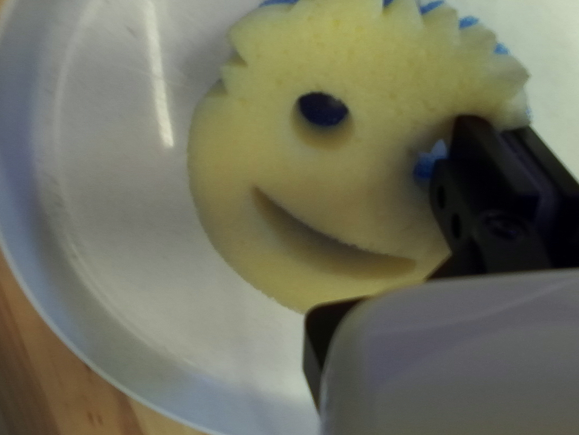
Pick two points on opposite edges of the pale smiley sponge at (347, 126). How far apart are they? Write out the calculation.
True size ≈ 9.7 cm
Edges: (252, 284), (419, 9)
Apparent size = √((419 − 252)² + (284 − 9)²) = 322 px
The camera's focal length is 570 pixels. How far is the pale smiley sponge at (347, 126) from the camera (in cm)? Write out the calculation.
Distance = focal length × true size ÷ apparent size = 570 × 9.7 ÷ 322 = 17.2 cm
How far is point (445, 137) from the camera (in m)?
0.153
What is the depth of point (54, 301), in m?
0.217
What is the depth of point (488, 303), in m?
0.076
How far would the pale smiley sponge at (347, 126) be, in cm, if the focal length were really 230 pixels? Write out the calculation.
Distance = focal length × true size ÷ apparent size = 230 × 9.7 ÷ 322 = 6.9 cm
